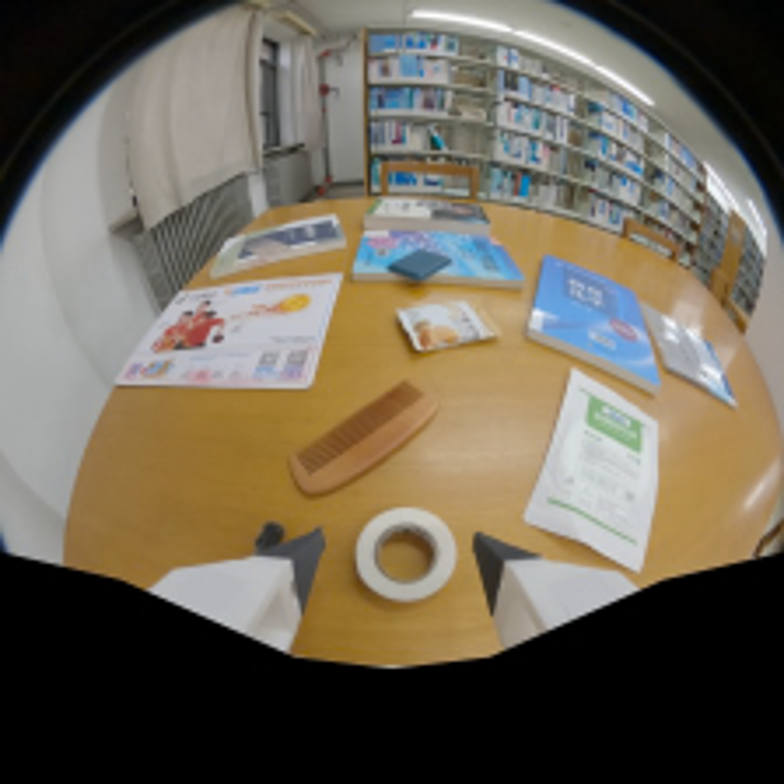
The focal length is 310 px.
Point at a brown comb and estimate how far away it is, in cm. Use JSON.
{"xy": [362, 439], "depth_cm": 24.6}
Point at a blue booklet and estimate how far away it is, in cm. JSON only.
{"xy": [593, 320], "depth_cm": 35.3}
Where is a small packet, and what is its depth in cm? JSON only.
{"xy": [446, 323], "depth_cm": 33.5}
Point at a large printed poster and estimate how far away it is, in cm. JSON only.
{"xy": [232, 330], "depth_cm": 35.2}
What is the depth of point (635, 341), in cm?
32.9
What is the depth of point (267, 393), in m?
0.285
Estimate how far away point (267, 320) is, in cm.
36.2
